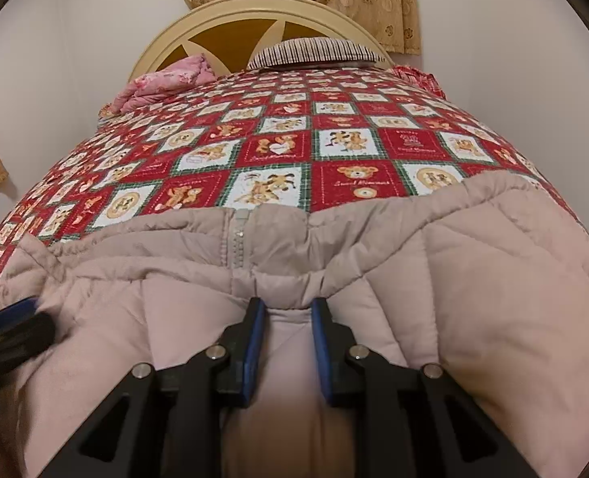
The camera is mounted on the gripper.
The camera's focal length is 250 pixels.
- distance between the bed near 278,158 and the striped pillow near 314,49 (millimetres): 1023
- camera depth of the striped pillow near 314,49 (millimetres): 915
- shallower of the spot at pixel 90,131 and the bed near 278,158: bed near 278,158
- the spot at pixel 249,294 camera range (millimetres): 112
- the spot at pixel 381,181 depth (from camera) (millimetres): 238
- farther from lens, the spot at pixel 385,79 or the spot at pixel 89,174: spot at pixel 385,79
